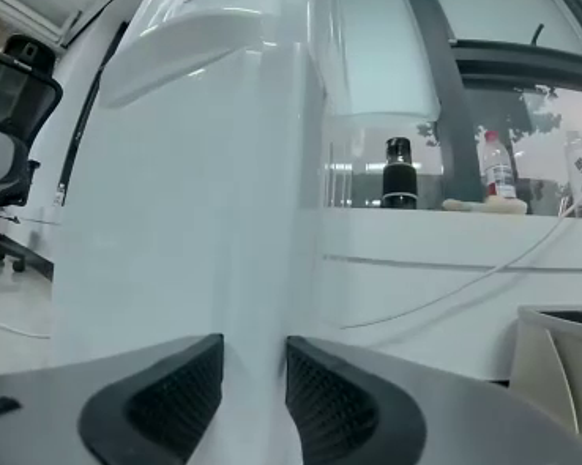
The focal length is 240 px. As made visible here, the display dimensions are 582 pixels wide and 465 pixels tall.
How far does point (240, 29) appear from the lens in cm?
12.7

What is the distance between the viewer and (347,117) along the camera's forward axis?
2.742 ft

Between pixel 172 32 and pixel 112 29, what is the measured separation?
9.982 ft

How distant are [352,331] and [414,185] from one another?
0.41 metres

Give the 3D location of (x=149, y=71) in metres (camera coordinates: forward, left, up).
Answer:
(0.139, 0.105, 0.123)

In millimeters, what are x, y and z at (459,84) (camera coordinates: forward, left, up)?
(638, -576, 479)

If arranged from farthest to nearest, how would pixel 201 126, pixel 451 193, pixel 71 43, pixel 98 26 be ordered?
pixel 71 43 → pixel 98 26 → pixel 451 193 → pixel 201 126

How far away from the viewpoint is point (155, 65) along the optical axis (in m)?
0.14

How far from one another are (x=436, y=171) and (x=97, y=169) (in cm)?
86.3

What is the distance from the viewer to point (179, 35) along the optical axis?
4.97 inches

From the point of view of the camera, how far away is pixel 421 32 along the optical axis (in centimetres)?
69.5

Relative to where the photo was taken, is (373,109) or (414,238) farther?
(373,109)

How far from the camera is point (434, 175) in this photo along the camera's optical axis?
2.362 ft

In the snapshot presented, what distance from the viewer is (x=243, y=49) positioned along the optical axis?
13.1 centimetres

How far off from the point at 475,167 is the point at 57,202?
2.39 meters

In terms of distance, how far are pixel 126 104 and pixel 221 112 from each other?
10.4cm

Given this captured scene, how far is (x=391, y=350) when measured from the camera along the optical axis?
0.37m

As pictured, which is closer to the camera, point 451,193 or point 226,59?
point 226,59

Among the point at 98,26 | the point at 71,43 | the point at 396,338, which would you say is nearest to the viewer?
the point at 396,338

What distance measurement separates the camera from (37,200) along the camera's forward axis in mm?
1292

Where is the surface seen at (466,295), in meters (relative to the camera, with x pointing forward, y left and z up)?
(0.351, -0.291, -0.105)

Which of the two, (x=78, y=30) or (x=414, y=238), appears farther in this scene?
(x=78, y=30)

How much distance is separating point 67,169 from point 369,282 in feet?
7.93
